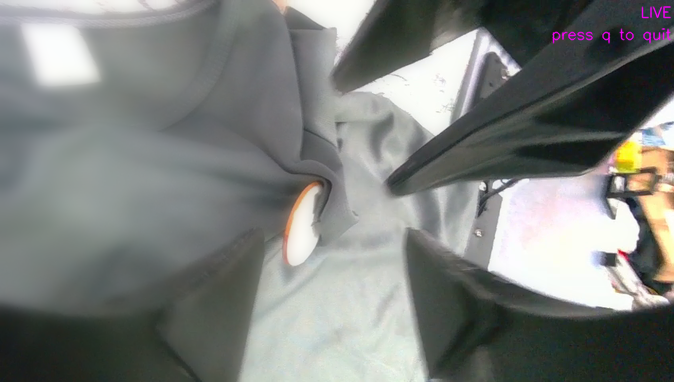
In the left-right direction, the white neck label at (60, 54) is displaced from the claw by 14 centimeters left.
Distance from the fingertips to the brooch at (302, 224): 2 centimeters.
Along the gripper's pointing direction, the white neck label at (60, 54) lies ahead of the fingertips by 9 centimeters.
